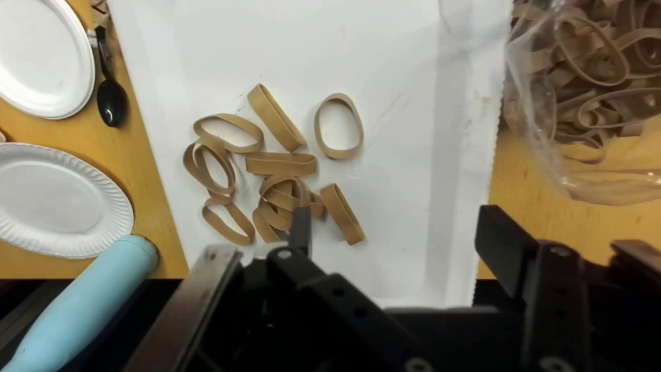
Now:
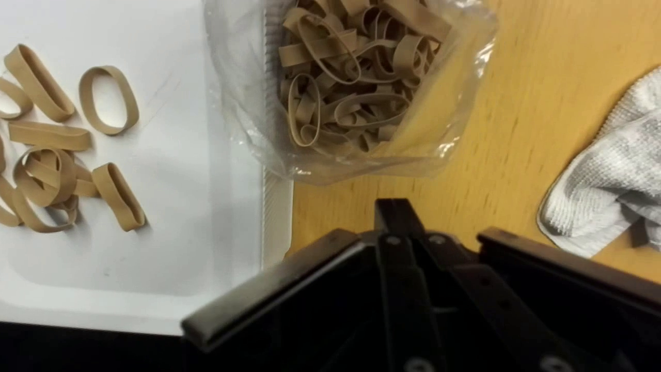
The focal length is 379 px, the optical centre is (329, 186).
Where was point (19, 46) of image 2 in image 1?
[260, 86]
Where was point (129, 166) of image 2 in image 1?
[349, 185]
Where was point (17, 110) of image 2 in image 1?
[251, 144]
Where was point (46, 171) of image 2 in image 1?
[283, 197]
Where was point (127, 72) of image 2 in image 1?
[354, 98]
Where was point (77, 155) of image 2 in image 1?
[302, 179]
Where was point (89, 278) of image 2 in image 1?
hidden
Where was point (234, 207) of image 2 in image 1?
[454, 217]
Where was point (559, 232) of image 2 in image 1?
out of view
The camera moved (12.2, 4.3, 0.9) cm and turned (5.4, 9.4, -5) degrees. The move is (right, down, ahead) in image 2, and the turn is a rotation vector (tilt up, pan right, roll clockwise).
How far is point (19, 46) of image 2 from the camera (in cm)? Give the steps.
Match in image 1: (260, 86)
Lens distortion: small
With the camera's turn undone = (260, 86) rotated by (-5.4, -9.4, 5) degrees = (203, 112)
Parallax in x = 203 - 19 = 184 px
Pixels from centre = 203 - 329 = -126 px
Depth = (focal length * move right - pixels from centre * move ahead) / parallax = (379 * 12.2 - (-126) * 0.9) / 184 = (4623.8 - (-113.4)) / 184 = 4737.2 / 184 = 25.7 cm
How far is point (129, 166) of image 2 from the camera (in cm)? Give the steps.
Match in image 1: (349, 185)
Lens distortion: small
With the camera's turn undone = (349, 185) rotated by (-5.4, -9.4, 5) degrees = (285, 220)
Parallax in x = 285 - 129 = 156 px
Pixels from centre = 285 - 329 = -44 px
Depth = (focal length * move right - pixels from centre * move ahead) / parallax = (379 * 12.2 - (-44) * 0.9) / 156 = (4623.8 - (-39.6)) / 156 = 4663.4 / 156 = 29.9 cm
